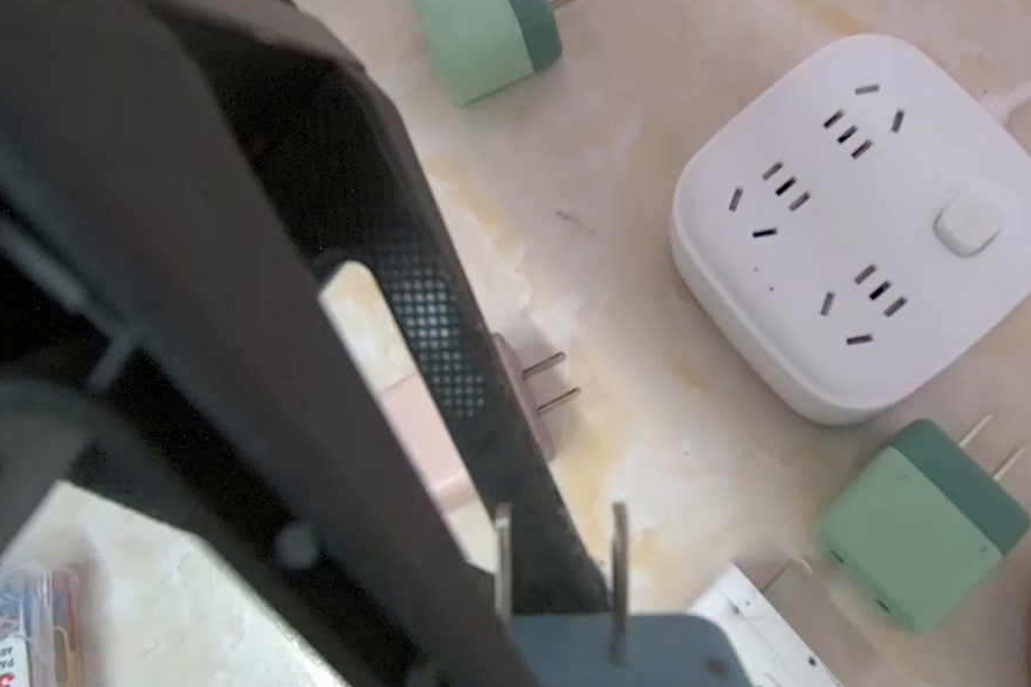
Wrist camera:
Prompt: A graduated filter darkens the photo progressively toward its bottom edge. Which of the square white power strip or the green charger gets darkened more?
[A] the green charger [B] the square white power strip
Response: A

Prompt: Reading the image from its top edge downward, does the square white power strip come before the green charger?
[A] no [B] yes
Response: B

